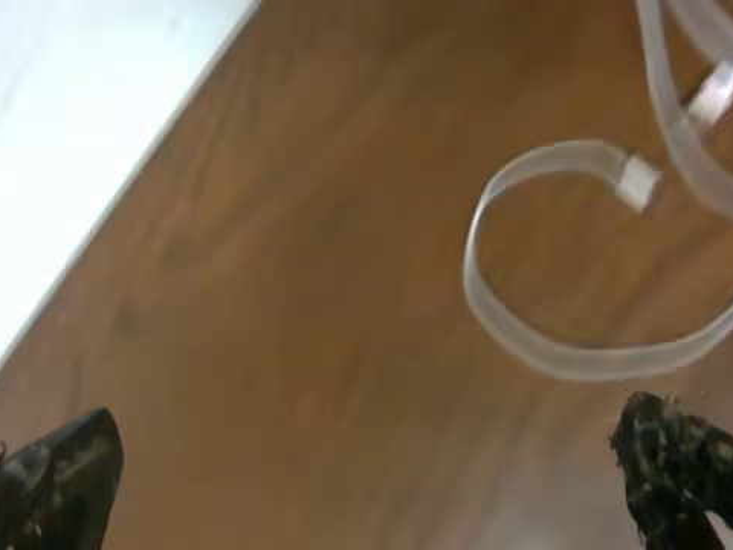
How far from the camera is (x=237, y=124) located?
0.345 metres

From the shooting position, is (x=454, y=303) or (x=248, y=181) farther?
(x=248, y=181)

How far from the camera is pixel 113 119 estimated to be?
324 mm

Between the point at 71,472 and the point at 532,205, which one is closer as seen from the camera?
the point at 71,472

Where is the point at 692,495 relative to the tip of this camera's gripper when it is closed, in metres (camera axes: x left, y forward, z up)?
(-0.053, -0.018, 0.001)

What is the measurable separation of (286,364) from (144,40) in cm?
22.2

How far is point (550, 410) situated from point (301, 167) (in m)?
0.211

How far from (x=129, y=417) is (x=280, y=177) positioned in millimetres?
222

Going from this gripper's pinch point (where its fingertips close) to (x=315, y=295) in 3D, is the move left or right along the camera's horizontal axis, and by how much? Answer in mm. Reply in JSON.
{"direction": "left", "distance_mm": 31}

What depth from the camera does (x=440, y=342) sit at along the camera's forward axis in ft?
0.960

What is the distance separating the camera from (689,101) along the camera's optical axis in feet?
0.815

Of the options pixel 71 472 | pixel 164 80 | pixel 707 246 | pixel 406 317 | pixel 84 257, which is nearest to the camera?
pixel 71 472

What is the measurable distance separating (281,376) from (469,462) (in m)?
0.130

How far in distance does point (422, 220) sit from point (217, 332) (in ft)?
0.544

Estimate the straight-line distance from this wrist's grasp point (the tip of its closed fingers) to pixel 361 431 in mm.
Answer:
224

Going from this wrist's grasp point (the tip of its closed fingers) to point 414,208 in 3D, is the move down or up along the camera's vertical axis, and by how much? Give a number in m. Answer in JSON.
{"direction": "up", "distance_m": 0.074}

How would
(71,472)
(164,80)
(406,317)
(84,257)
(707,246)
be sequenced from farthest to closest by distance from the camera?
1. (84,257)
2. (164,80)
3. (406,317)
4. (707,246)
5. (71,472)

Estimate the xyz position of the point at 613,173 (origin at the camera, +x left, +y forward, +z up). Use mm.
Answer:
(-129, 261, 53)

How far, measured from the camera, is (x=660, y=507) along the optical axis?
8.5 centimetres

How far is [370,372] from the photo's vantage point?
30.8cm

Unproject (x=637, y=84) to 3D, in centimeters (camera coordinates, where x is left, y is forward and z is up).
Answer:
(-14.0, 25.7, 9.8)

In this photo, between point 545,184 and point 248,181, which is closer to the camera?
point 545,184

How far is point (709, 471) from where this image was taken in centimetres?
7.4

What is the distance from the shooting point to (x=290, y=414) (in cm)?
32.8

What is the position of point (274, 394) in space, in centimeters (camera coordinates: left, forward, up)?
(6.3, 33.3, -8.1)

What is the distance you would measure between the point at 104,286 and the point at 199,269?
95 mm

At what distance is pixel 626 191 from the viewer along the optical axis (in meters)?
0.258
